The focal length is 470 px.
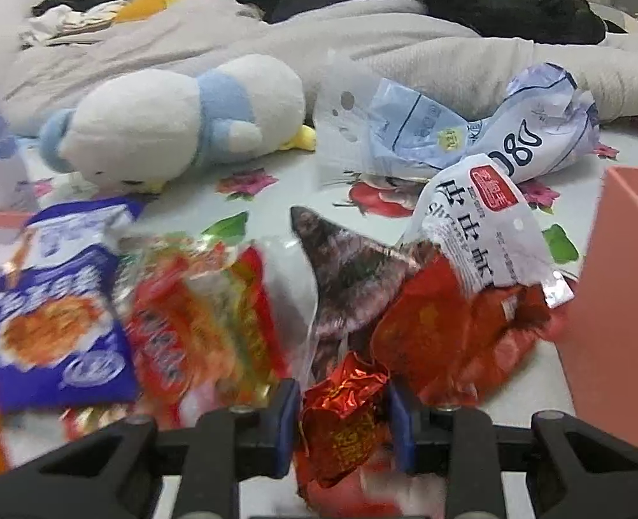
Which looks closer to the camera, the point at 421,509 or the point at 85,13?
the point at 421,509

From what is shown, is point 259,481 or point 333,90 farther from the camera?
point 333,90

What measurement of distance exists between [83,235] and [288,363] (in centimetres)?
17.7

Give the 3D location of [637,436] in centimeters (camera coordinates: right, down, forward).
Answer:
(12.7, 7.0, 14.7)

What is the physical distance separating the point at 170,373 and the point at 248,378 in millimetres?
40

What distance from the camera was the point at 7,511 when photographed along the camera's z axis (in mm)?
50

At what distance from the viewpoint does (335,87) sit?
1.414 feet

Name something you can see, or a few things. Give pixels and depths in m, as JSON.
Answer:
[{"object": "dark packet", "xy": [344, 277], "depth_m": 0.245}, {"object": "white packet", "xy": [478, 226], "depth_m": 0.277}, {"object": "grey blanket", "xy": [395, 41], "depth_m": 0.531}, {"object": "deeper pink box", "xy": [618, 296], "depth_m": 0.179}, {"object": "crumpled blue-white plastic bag", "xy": [459, 130], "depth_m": 0.428}, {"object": "red packet", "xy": [198, 321], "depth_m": 0.221}]

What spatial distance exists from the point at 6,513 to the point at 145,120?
0.353m

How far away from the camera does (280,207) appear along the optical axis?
388 millimetres

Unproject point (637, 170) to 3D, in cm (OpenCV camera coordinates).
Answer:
(15.4, -4.5, 18.8)

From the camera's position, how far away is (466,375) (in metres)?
0.215

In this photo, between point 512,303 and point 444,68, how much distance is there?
359mm

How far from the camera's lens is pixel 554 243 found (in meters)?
0.334

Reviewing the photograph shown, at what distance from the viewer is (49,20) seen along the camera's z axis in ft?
4.535

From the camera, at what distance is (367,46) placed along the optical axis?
20.21 inches

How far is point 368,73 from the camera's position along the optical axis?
453 mm

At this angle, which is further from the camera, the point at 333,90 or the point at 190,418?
the point at 333,90
